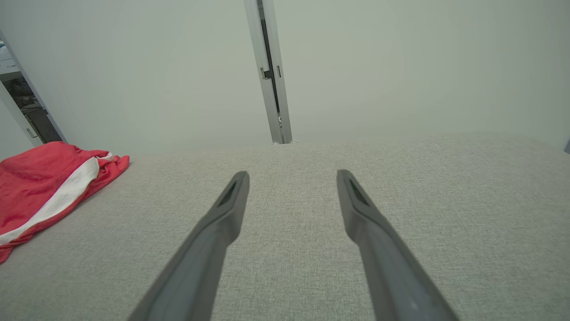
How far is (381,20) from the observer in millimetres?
591

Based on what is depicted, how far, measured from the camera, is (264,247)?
0.797 ft

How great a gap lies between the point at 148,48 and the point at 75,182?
536mm

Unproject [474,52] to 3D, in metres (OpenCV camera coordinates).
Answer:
(0.523, -0.298, 0.590)

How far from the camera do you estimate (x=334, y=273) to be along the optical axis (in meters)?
0.209

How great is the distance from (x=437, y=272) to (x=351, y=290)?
0.262 feet

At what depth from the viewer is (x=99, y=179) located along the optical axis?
1.402 feet

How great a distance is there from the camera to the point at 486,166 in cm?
31.4

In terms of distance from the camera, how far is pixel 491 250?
20.3 centimetres

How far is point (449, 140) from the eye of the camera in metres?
0.402

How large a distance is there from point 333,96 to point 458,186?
491mm

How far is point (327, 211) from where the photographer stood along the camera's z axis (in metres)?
0.277

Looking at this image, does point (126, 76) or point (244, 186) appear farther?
point (126, 76)

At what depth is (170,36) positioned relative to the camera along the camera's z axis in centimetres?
69.2

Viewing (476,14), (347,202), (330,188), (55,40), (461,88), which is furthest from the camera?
(55,40)

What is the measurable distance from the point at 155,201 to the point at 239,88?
50.0cm

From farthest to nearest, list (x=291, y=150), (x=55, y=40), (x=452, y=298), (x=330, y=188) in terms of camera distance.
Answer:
(x=55, y=40), (x=291, y=150), (x=330, y=188), (x=452, y=298)

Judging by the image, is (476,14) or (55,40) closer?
(476,14)

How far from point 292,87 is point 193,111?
1.239ft

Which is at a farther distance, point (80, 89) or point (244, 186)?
point (80, 89)

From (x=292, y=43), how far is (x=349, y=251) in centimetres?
61.5

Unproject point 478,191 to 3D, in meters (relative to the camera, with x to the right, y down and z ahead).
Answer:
(0.243, 0.040, 0.270)

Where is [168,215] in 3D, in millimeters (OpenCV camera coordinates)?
(-167, 80, 315)
